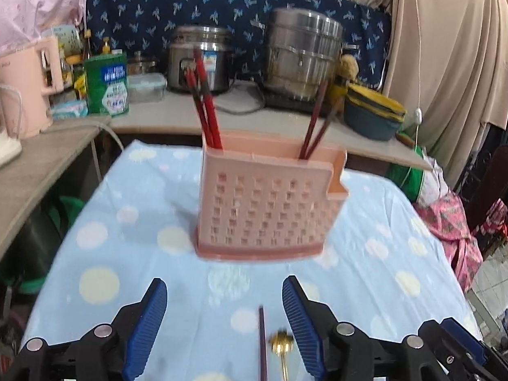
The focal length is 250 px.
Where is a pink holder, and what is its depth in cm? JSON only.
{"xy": [268, 203], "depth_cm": 27.0}
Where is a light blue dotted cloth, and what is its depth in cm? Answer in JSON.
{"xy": [384, 275], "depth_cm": 31.8}
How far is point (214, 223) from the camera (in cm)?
28.3
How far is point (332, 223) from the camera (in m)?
0.31
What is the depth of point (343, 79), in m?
0.80
